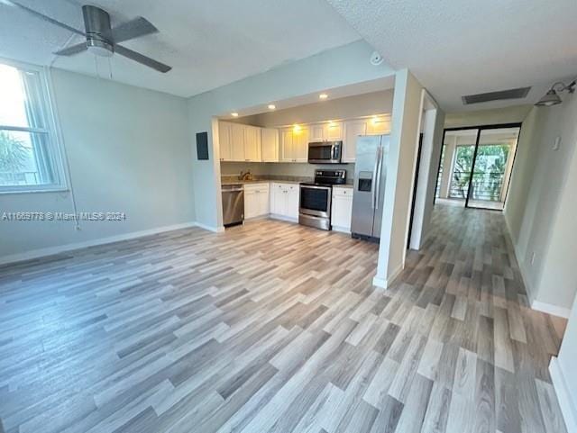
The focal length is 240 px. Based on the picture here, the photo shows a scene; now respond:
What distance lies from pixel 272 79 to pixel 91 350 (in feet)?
11.7

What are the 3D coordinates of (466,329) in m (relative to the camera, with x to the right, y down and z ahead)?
(1.53, 0.97, 2.03)

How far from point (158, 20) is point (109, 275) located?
2853 millimetres

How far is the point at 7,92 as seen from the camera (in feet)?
10.3

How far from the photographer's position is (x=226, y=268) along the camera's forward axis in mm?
3160

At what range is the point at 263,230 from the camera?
198 inches

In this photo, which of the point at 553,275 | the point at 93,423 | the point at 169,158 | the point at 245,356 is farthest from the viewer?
the point at 169,158

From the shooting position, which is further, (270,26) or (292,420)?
(270,26)

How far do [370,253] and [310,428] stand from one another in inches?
110

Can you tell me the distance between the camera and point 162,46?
2658 mm

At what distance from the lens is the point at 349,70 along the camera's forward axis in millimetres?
2623

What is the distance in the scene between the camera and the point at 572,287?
2170 mm

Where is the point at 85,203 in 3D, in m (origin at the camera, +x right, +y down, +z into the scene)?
(-3.28, -0.20, 3.82)

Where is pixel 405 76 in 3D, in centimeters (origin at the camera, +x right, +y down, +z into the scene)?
(111, -134, 225)

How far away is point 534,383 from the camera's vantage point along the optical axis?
1.53 metres

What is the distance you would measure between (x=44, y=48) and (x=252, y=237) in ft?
12.0

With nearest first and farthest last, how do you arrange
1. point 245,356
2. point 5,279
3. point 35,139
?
point 245,356 → point 5,279 → point 35,139

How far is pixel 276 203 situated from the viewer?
231 inches

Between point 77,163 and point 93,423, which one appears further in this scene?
point 77,163

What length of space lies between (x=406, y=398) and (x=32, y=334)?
2.85m

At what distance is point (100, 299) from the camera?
7.95ft

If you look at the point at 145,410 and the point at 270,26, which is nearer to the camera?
the point at 145,410

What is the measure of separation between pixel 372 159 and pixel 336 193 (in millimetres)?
1007
